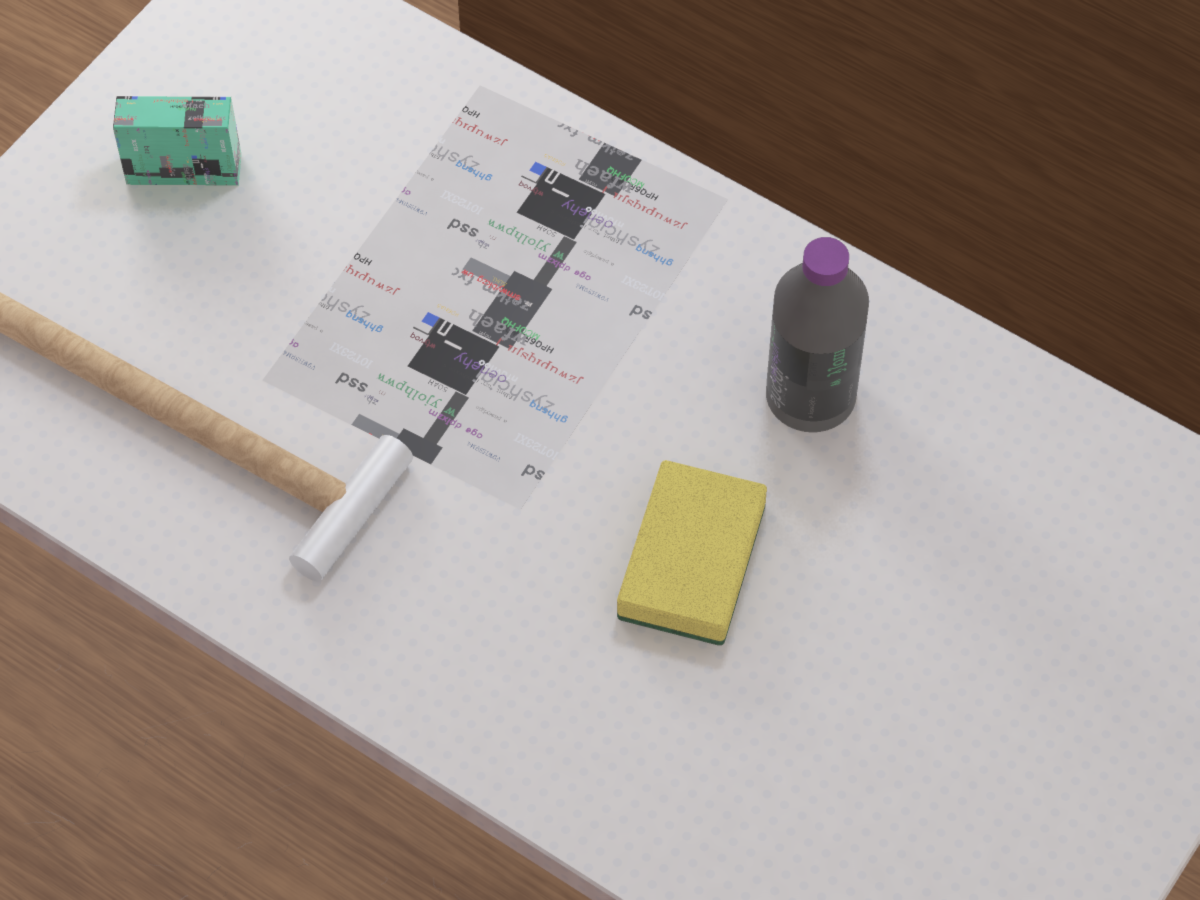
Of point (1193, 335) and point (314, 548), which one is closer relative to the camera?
point (314, 548)

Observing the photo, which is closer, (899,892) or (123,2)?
(899,892)

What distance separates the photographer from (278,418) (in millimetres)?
2070

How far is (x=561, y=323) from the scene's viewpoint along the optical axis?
2.109 m

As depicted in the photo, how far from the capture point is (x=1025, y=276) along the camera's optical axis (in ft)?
8.381

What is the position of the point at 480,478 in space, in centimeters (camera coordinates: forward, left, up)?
(204.5, 8.2, -2.0)

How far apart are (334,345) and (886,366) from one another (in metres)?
0.389

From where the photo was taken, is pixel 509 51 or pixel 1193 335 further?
pixel 509 51

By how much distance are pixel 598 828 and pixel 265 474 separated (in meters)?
0.340

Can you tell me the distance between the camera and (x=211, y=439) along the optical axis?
6.686 feet

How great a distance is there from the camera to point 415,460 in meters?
2.053

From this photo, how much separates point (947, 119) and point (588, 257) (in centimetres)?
45.0

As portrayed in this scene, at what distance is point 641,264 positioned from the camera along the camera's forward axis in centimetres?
213.5

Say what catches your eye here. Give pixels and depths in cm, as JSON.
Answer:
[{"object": "box", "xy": [177, 140], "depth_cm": 212.4}, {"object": "hammer", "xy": [226, 438], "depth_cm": 203.4}]

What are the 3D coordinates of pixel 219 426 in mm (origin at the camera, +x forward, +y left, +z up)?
(2038, 260, 16)

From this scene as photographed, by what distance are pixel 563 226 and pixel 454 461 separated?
0.210 metres

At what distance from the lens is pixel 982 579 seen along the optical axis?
200.5 cm

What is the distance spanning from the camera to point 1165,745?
1.942 metres
